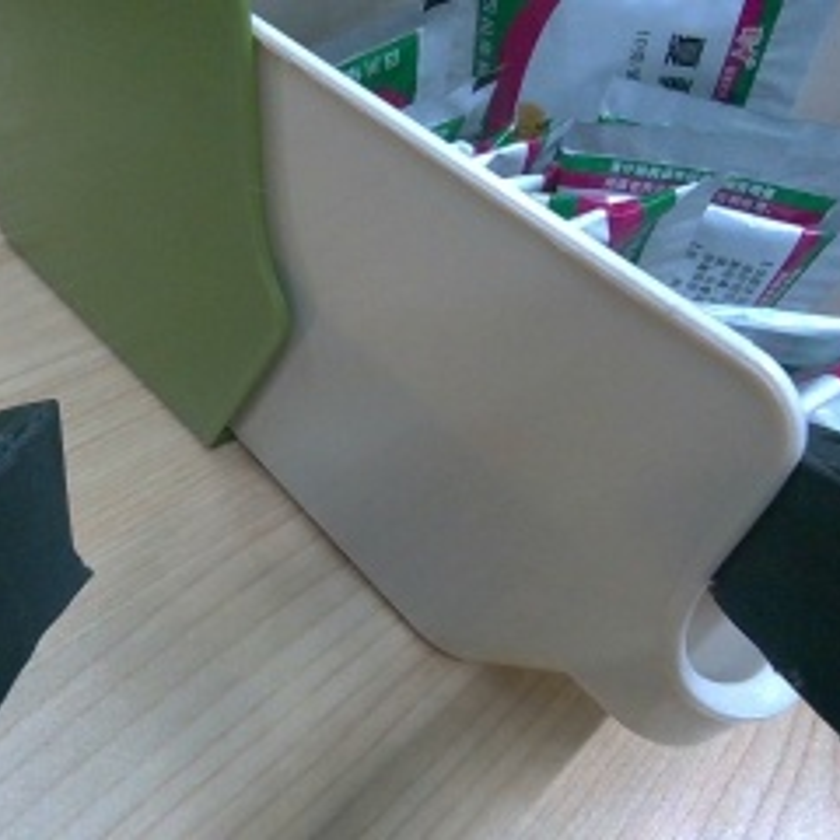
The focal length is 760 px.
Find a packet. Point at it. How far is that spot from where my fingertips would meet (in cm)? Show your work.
Where the fingertips would meet: at (383, 470), depth ≈ 11.4 cm
Packet: at (722, 50), depth ≈ 18.2 cm
Ahead = object depth - fingertip depth = 18.2 - 11.4 = 6.8 cm
Right of the fingertips ≈ 8.8 cm
Down from the fingertips ≈ -9.7 cm
Total distance = sqrt(ahead^2 + right^2 + down^2) = sqrt(6.8^2 + 8.8^2 + (-9.7)^2) = 14.8 cm
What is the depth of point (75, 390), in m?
0.22
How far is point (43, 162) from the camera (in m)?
0.19
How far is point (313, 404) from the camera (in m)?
0.16
